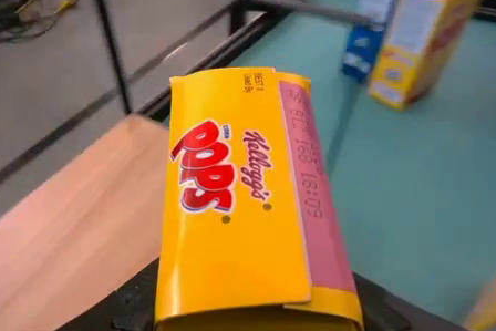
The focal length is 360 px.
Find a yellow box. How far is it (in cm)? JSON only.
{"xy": [260, 312], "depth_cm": 6.4}
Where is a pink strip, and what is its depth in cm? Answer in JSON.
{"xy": [331, 276], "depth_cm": 6.6}
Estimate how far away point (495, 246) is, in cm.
28.9
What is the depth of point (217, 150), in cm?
8.1
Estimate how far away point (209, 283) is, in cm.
6.5
